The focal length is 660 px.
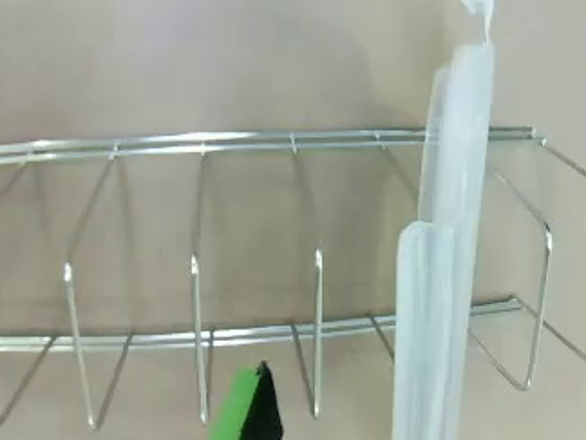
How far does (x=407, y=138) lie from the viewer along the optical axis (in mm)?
279

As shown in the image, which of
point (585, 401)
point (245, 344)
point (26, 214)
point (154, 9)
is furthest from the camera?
point (585, 401)

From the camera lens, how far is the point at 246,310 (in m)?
0.299

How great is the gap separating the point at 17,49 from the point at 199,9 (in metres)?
0.080

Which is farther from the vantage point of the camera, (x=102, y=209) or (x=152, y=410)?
(x=152, y=410)

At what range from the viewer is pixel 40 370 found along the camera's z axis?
29.9 centimetres

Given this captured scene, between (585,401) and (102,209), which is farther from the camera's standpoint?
(585,401)

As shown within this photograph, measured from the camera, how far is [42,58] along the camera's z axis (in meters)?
0.256

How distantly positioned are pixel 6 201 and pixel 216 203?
95 mm

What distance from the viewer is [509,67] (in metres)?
0.273

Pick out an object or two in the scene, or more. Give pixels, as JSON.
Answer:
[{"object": "wire rack", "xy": [185, 268]}, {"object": "clear lid", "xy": [440, 268]}]

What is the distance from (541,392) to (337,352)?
0.393ft

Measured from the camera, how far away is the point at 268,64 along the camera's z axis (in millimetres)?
265

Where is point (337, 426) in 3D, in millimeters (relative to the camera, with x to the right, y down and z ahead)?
(20, 106, 324)

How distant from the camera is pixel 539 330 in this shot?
0.309 m

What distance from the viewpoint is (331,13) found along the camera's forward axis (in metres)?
0.260

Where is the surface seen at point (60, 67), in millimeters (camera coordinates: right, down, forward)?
(-99, -61, 258)

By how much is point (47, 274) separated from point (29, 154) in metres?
0.055
